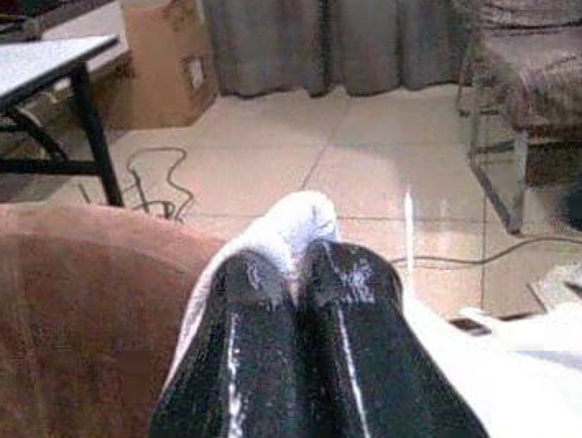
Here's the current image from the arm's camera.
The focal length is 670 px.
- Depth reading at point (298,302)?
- It's roughly 3.5 inches from the lens.
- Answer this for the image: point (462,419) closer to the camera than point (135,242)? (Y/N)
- Y.
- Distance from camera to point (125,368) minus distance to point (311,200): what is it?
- By about 16.4 inches.
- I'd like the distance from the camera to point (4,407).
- Looks like 20.3 inches.
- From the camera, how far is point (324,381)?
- Roughly 2.8 inches from the viewpoint.
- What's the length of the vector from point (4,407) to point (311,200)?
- Around 19.4 inches.
